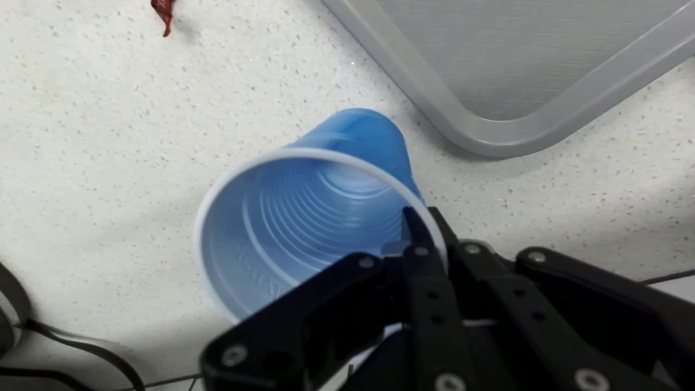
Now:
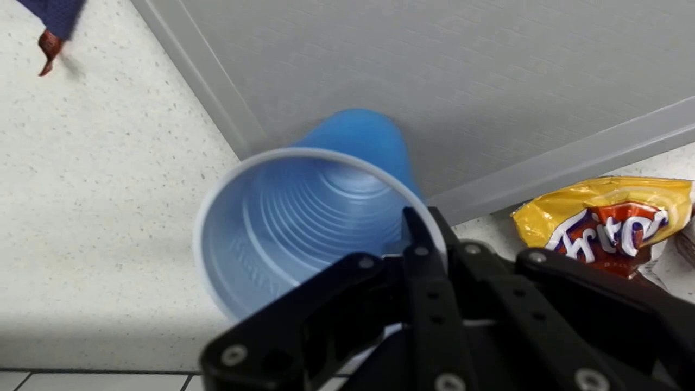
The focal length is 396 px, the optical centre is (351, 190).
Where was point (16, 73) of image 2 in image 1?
[132, 55]
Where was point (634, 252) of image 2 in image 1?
out of view
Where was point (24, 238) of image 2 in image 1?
[166, 237]
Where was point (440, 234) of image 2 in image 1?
on the gripper
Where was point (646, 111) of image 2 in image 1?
out of view
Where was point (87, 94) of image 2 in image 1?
[205, 55]
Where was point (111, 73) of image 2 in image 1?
[226, 21]
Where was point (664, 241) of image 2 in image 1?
out of view
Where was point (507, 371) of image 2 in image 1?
on the gripper
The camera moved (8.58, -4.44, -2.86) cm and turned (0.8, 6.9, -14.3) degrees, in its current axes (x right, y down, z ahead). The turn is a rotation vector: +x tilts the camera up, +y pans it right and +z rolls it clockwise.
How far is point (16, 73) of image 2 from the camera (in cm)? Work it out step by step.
Same point in image 1: (132, 55)
Lens distortion: small
With the camera's turn undone = (132, 55) rotated by (-0.8, -6.9, 14.3) degrees = (111, -8)
Disparity in x = 111 - 16 = 95 px
Pixels from centre = 111 - 351 = -240 px
Depth = (focal length × move right - pixels from centre × move ahead) / disparity = (396 × 8.58 - (-240) × (-2.86)) / 95 = (3397.68 - 686.4) / 95 = 2711.28 / 95 = 28.5 cm
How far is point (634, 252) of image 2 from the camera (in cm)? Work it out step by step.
Same point in image 1: out of view, so can't triangulate
Depth ≈ 24.6 cm
